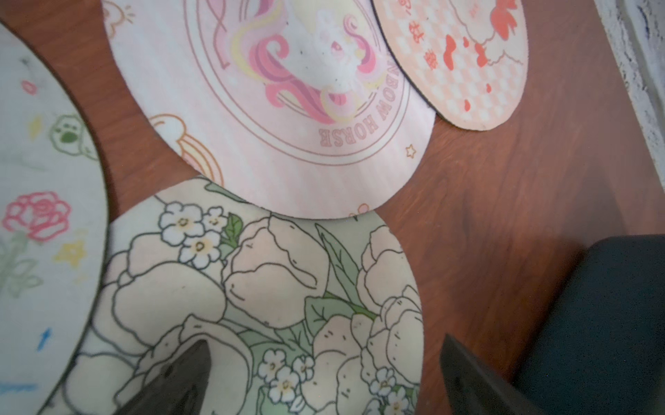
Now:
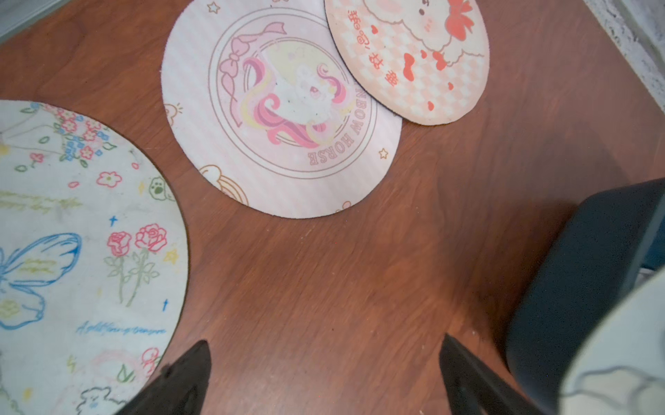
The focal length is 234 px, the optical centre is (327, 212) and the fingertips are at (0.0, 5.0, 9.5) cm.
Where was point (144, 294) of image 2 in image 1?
[5, 316]
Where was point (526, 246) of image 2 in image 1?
[539, 287]
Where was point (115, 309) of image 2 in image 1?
out of view
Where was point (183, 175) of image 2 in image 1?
[120, 121]
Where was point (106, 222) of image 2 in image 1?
out of view
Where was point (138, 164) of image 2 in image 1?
[35, 85]
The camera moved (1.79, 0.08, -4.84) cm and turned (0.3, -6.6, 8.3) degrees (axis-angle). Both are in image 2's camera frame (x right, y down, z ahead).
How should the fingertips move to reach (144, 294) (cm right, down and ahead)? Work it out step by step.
In image 1: (5, 316)
Lens distortion: small
Corrected for the turn = (5, 316) rotated by (-0.3, 6.6, -8.3) degrees = (87, 342)
Shift in x = 87 - 144 = -57 px
Pixels from centre = 87 - 327 = -240 px
Depth = (focal length × move right - pixels from centre × move ahead) / shift = (234 × 1.79 - (-240) × (-4.84)) / (-57) = (418.86 - 1161.6) / (-57) = -742.74 / (-57) = 13.0 cm
Right of the camera ≈ -10.2 cm
Down from the camera ≈ 4.2 cm
Offset = (right, down, depth) - fingertips = (-10.2, 4.2, 13.0) - (0.0, 5.0, 9.5) = (-10.2, -0.8, 3.5) cm
Between the fingers? no
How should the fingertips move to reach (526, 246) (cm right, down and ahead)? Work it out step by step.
In image 1: (539, 287)
Lens distortion: small
Corrected for the turn = (539, 287) rotated by (-0.3, 6.6, -8.3) degrees = (605, 260)
Shift in x = 605 - 526 = 79 px
Pixels from centre = 605 - 327 = 278 px
Depth = (focal length × move right - pixels from centre × move ahead) / shift = (234 × 1.79 - 278 × (-4.84)) / 79 = (418.86 - (-1345.52)) / 79 = 1764.38 / 79 = 22.3 cm
Right of the camera ≈ 19.1 cm
Down from the camera ≈ 3.0 cm
Offset = (right, down, depth) - fingertips = (19.1, 3.0, 22.3) - (0.0, 5.0, 9.5) = (19.1, -2.0, 12.8) cm
Between the fingers? no
